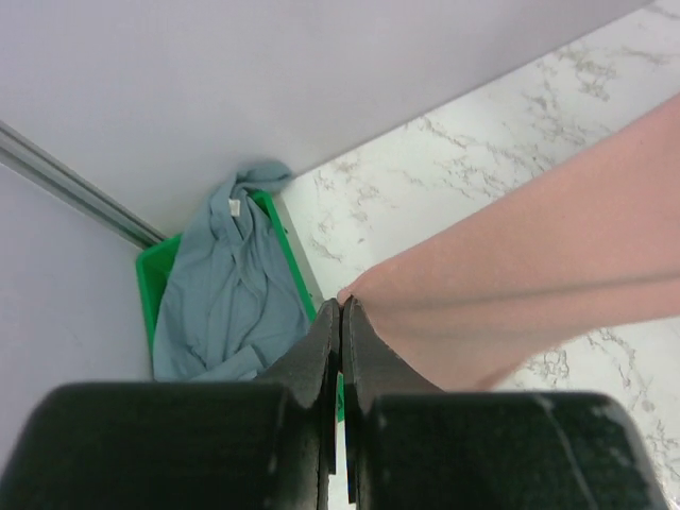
Prompt: Could you estimate how far the spot at pixel (176, 120) is from the camera?
a. 555 mm
b. 356 mm
Response: a. 555 mm

Prompt: Which is nearest the camera out of the spot at pixel (376, 84) and the spot at pixel (402, 379)?
a. the spot at pixel (376, 84)
b. the spot at pixel (402, 379)
Response: b. the spot at pixel (402, 379)

Prompt: How far off is the spot at pixel (170, 112) from whoever took this picture?
a. 1382 mm
b. 2208 mm
c. 864 mm
d. 541 mm
Response: d. 541 mm

Prompt: What's the z-distance of the spot at pixel (445, 61) from the camera?
a. 1387 mm
b. 644 mm
Response: b. 644 mm

